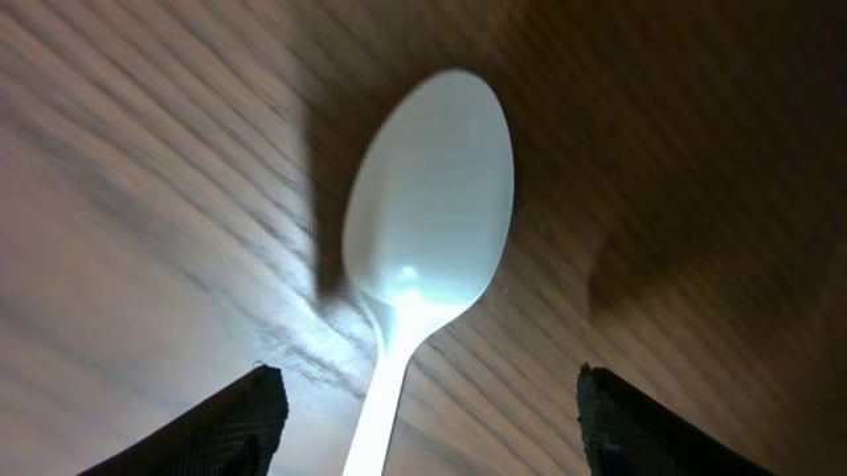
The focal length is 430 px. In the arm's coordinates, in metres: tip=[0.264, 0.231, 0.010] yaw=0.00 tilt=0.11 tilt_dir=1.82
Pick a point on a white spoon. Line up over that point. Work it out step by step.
White spoon: at (428, 217)
Going straight down, the gripper lands at: (426, 337)
Offset right in the picture: about 0.000 m
Offset up in the picture: about 0.034 m
Picture right, in the arm's axes = (cos(yaw), sin(yaw)) = (cos(0.00), sin(0.00)) = (1.000, 0.000)
Picture up, in the arm's axes = (-sin(yaw), cos(yaw)) = (0.000, 1.000)
Move = offset right * picture right + offset up * picture up = 0.000 * (1.000, 0.000) + 0.034 * (0.000, 1.000) = (0.000, 0.034) m
Goal = tip + move = (0.264, 0.231) + (0.000, 0.034) = (0.264, 0.265) m
Distance to move = sqrt(0.000^2 + 0.034^2) = 0.034 m
Already lined up (within 0.02 m)? 0.034 >= 0.02, so no
